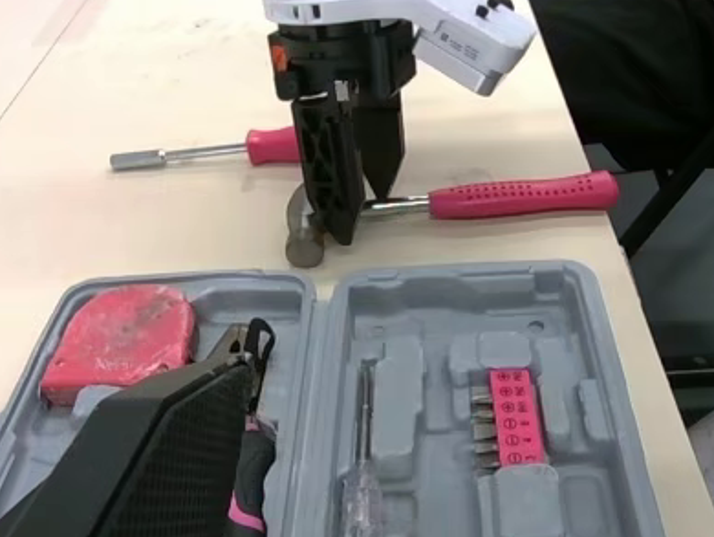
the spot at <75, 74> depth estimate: 593 millimeters.
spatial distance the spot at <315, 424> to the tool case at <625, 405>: 118 millimeters.
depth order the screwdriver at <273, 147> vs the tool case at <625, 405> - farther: The screwdriver.
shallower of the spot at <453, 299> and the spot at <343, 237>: The spot at <453, 299>.
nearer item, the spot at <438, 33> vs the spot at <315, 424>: The spot at <315, 424>.
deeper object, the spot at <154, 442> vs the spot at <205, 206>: The spot at <205, 206>.
